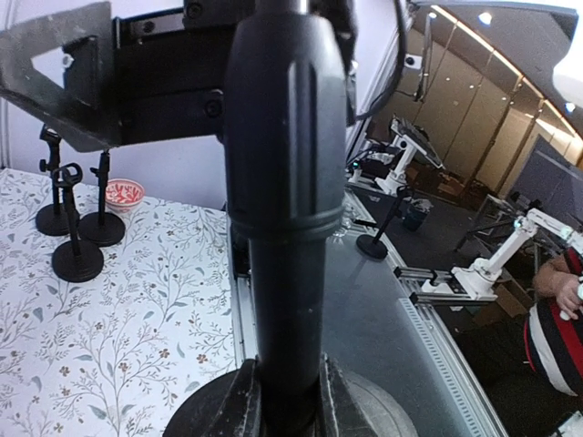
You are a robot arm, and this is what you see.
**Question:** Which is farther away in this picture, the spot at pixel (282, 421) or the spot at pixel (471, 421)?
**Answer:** The spot at pixel (471, 421).

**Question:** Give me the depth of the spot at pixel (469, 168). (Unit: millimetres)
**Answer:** 4137 millimeters.

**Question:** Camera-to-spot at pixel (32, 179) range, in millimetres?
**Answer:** 652 millimeters.

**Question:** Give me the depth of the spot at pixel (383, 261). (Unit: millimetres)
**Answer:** 933 millimeters.

